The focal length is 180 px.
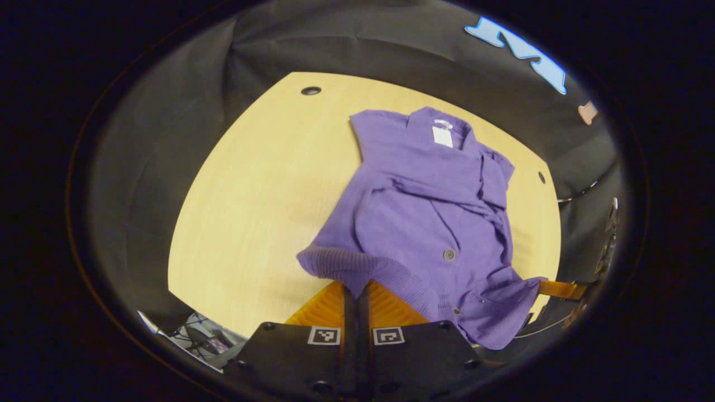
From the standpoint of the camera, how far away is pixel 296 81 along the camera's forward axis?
1.480 feet

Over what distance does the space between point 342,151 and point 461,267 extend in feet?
1.14

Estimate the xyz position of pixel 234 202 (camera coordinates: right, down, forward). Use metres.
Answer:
(-0.234, -0.005, 0.281)

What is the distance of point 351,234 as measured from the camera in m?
0.28

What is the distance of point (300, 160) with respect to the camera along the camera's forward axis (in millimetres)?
329

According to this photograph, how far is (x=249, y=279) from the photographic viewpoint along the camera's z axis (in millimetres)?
233

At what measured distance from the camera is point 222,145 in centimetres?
32.8

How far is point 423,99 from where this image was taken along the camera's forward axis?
0.46m

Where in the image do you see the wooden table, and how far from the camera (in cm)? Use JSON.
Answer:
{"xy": [252, 195], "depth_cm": 29.0}

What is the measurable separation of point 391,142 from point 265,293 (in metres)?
0.40

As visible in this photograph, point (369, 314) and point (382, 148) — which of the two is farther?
point (382, 148)

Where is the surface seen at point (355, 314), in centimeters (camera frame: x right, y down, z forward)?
(-0.2, 7.6, 9.0)

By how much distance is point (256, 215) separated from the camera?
0.28 metres

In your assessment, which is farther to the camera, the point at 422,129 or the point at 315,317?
the point at 422,129

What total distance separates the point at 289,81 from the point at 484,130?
2.283 feet

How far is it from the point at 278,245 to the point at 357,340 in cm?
23.5

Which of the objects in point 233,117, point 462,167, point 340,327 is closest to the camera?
point 340,327

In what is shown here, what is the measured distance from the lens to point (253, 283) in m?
0.23

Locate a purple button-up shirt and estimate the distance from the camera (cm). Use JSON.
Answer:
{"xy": [430, 212], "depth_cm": 31.2}
